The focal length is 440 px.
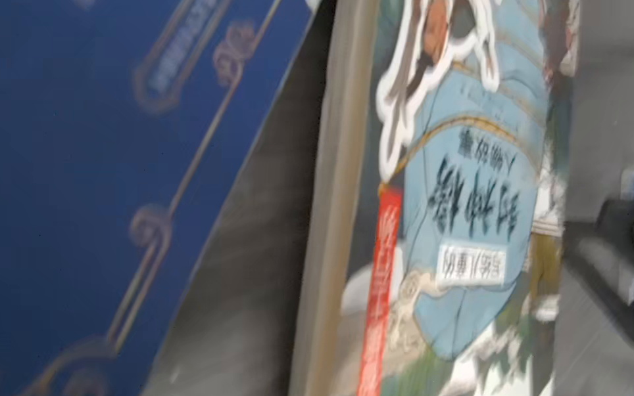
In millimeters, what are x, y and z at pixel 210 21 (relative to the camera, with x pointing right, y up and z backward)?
(-19, 31, -88)

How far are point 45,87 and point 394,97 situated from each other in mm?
81

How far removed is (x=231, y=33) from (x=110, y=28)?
23 mm

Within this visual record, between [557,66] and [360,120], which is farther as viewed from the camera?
[557,66]

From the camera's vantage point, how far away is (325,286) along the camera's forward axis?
0.10 m

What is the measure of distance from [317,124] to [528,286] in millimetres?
144

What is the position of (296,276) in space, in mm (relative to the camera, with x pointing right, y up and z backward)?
(-5, -20, -117)

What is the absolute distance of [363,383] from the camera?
0.12m

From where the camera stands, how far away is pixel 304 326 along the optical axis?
0.358ft

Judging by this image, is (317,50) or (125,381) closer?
(125,381)

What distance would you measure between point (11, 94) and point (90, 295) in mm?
29

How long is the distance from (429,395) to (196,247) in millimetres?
103

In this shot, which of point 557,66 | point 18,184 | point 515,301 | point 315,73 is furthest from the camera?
point 557,66

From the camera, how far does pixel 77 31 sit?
7.3 centimetres

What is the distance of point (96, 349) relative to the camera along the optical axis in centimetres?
7.1

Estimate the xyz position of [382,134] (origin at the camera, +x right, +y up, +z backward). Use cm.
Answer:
(1.8, 1.5, -11.7)

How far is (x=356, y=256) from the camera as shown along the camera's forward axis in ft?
0.36

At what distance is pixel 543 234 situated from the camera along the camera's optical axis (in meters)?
0.21

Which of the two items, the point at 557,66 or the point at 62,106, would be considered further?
the point at 557,66

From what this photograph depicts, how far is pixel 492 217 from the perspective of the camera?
174mm

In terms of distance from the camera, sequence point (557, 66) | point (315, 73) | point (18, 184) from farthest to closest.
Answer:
point (557, 66) > point (315, 73) > point (18, 184)

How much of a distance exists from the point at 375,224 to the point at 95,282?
6.7 centimetres

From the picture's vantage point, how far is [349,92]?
0.11m
